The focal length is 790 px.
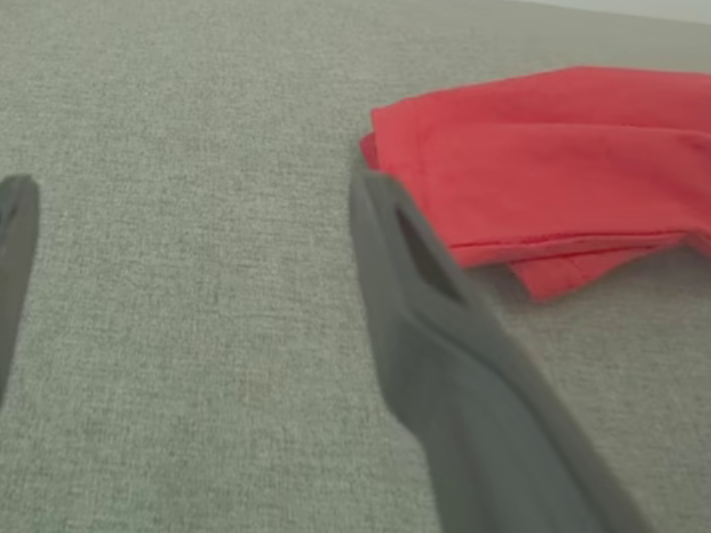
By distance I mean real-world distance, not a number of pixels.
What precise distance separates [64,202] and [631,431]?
0.195m

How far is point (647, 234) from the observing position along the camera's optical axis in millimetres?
269

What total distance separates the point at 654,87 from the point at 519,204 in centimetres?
8.5

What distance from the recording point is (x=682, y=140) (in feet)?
0.944

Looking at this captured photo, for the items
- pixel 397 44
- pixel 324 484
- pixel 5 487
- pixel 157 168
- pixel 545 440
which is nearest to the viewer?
pixel 545 440

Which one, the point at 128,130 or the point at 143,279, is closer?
the point at 143,279

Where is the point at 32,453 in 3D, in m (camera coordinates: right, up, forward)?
(-0.086, -0.052, 0.204)

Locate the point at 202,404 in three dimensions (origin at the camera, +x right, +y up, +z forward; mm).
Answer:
(-43, -40, 226)

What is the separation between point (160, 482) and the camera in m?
0.210

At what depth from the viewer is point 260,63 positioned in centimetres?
36.7

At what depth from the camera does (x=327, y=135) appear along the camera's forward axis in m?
0.326

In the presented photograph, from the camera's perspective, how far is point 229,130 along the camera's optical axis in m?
0.316

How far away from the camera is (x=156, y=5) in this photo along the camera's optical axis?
1.321 ft

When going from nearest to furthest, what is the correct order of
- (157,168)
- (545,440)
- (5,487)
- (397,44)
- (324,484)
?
(545,440) → (5,487) → (324,484) → (157,168) → (397,44)

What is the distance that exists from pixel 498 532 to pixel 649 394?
0.702 feet

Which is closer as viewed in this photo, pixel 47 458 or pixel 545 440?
pixel 545 440

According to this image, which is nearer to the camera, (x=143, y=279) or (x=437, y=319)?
(x=437, y=319)

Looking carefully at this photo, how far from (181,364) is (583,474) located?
176 millimetres

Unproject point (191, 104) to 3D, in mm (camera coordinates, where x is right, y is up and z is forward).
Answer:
(-68, 68, 324)

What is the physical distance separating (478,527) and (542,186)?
217 millimetres

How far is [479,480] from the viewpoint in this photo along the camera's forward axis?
74mm

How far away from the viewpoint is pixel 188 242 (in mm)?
265
